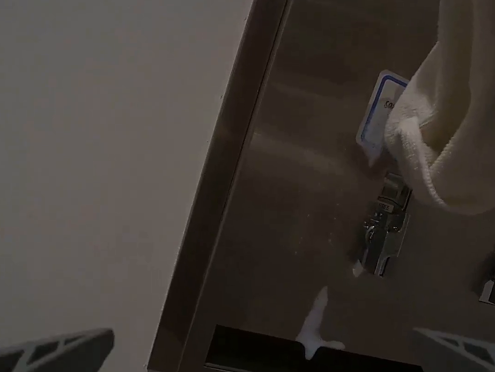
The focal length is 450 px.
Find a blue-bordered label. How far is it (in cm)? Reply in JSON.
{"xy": [377, 107], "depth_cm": 32.7}
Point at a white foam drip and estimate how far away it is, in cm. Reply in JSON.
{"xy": [317, 324], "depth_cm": 34.8}
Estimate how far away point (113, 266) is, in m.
0.397
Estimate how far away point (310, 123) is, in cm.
31.9
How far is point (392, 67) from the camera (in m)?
0.324
